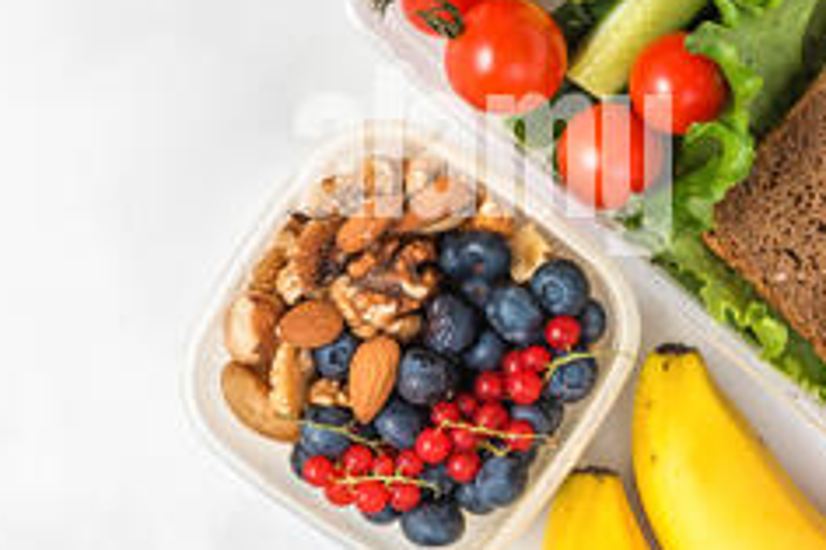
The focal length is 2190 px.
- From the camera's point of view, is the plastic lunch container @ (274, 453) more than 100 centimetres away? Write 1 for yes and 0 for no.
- 0
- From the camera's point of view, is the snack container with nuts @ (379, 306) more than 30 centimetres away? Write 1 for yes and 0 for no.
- 1
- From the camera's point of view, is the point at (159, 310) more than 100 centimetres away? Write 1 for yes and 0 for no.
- 0
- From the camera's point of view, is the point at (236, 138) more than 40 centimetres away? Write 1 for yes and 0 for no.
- 1
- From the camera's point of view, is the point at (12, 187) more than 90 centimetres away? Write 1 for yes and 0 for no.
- 0
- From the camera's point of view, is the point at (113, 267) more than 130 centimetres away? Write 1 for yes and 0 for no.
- 0
